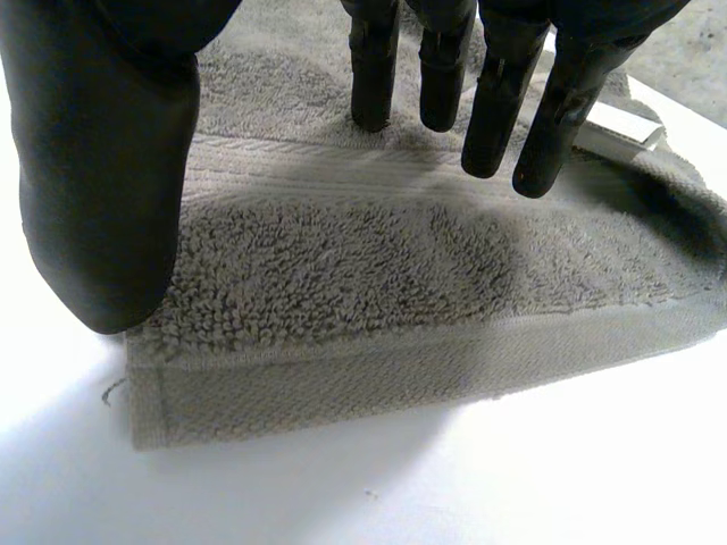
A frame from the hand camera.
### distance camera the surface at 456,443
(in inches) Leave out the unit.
8.3

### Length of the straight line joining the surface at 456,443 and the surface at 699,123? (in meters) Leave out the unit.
0.596

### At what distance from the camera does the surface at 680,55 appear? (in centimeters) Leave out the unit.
57.6

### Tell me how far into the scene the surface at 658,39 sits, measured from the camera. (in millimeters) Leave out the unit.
585

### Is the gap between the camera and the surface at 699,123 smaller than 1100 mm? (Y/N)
Y

